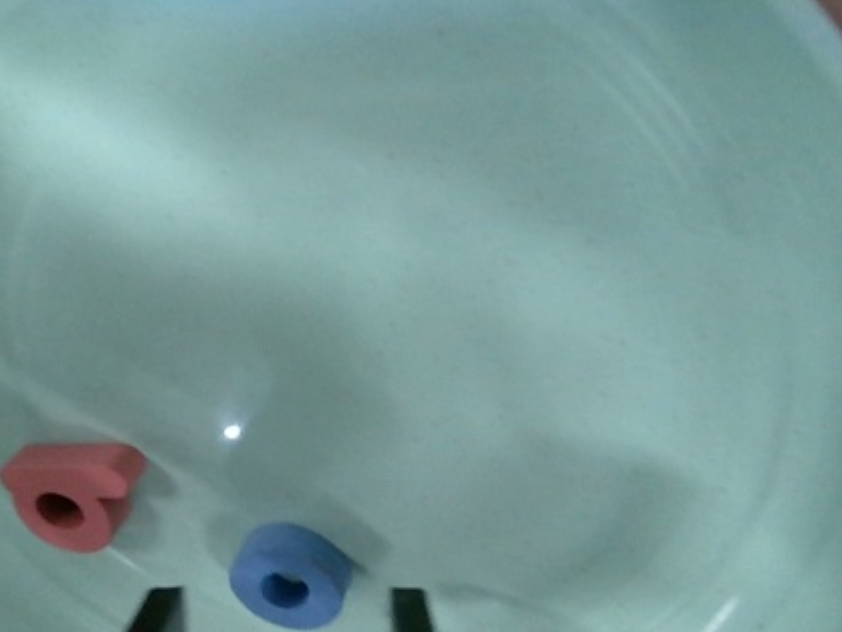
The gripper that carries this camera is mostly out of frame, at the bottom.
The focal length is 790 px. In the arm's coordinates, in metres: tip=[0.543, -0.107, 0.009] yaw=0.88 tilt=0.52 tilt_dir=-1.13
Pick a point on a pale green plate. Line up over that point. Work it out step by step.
Pale green plate: pixel (451, 172)
Where the gripper would land: (287, 619)
Offset right in the image ≈ 0.028 m
Offset up in the image ≈ 0.097 m
Image right, in the arm's axes = (cos(yaw), sin(yaw)) = (cos(0.88), sin(0.88)) = (0.637, 0.771)
Image up, in the arm's axes = (-sin(yaw), cos(yaw)) = (-0.771, 0.637)
Move = offset right × image right + offset up × image up = 0.028 × (0.637, 0.771) + 0.097 × (-0.771, 0.637) = (-0.057, 0.083) m
Target = tip + move = (0.543, -0.107) + (-0.057, 0.083) = (0.486, -0.024) m
Distance to move = √((-0.057)² + 0.083²) = 0.101 m
Lined up before moving (within 0.02 m)? 0.101 ≥ 0.02, so no
